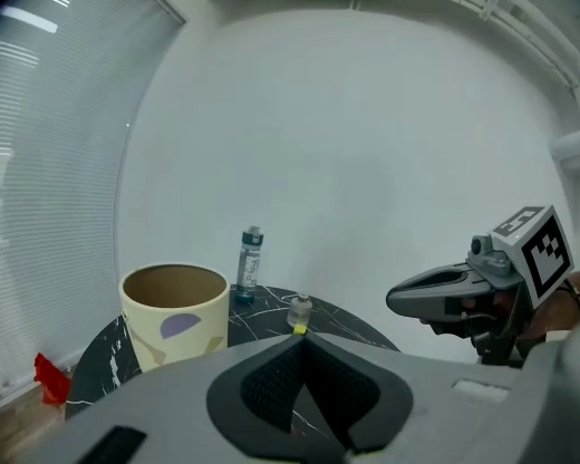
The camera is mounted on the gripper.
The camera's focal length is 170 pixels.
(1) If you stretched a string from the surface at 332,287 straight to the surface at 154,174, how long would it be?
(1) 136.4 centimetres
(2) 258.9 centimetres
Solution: (1)
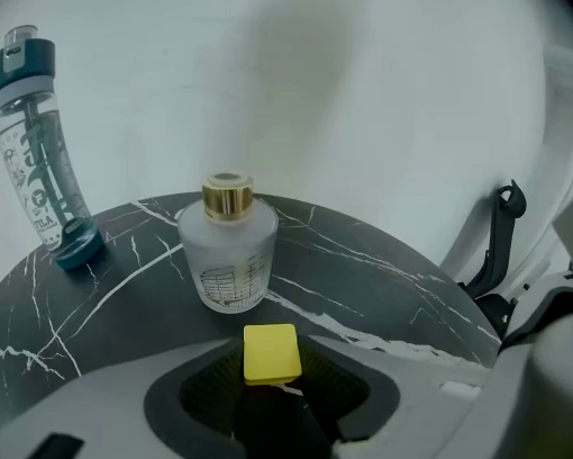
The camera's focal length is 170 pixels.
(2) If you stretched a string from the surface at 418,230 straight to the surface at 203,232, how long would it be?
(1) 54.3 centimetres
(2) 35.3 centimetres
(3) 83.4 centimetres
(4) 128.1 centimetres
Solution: (1)
